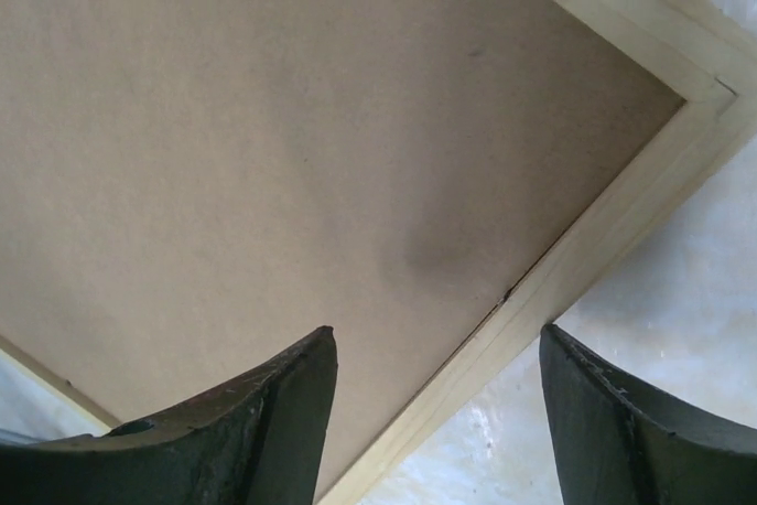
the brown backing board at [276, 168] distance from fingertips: 8.1 cm
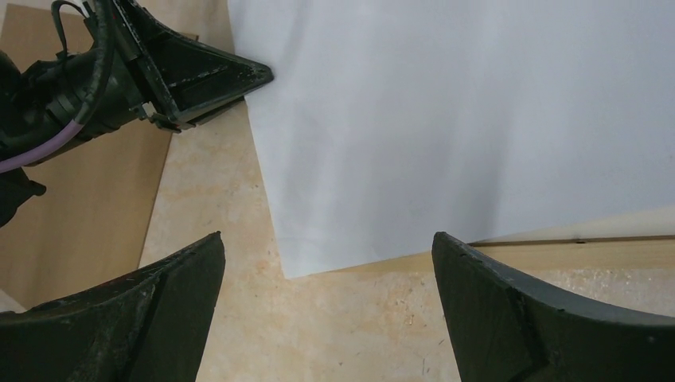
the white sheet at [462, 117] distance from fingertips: 15.3 cm
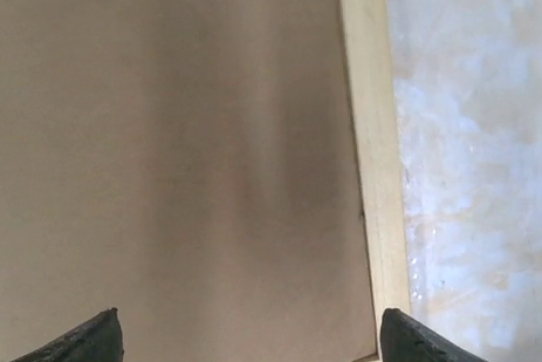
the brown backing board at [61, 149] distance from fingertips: 11.6 cm
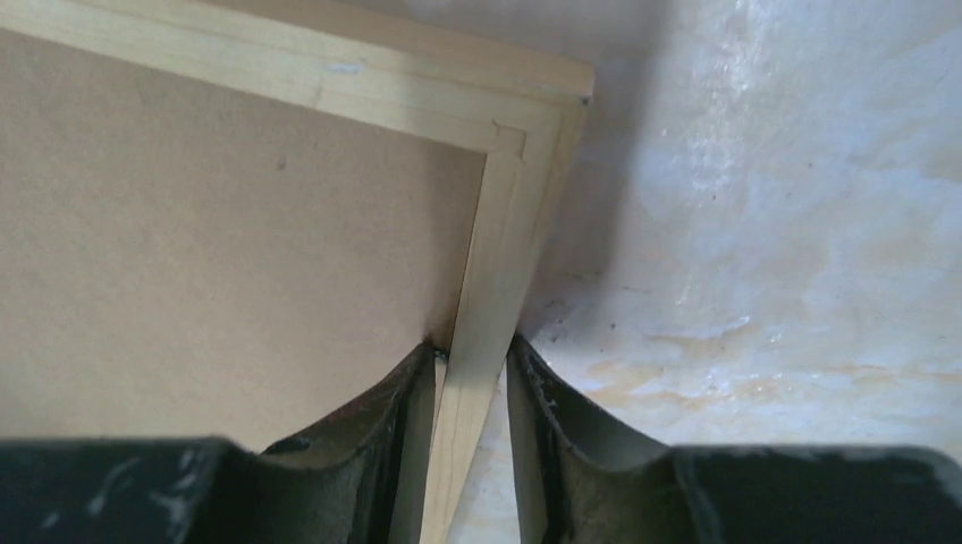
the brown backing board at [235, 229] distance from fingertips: 7.3 cm
